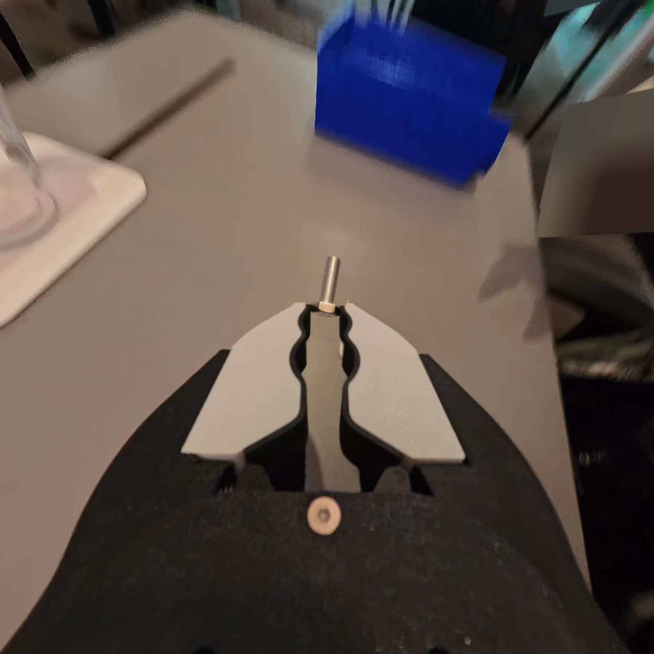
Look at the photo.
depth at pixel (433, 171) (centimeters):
46
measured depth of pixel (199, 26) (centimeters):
54
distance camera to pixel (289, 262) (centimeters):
32
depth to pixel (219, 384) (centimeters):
8
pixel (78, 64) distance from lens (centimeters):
41
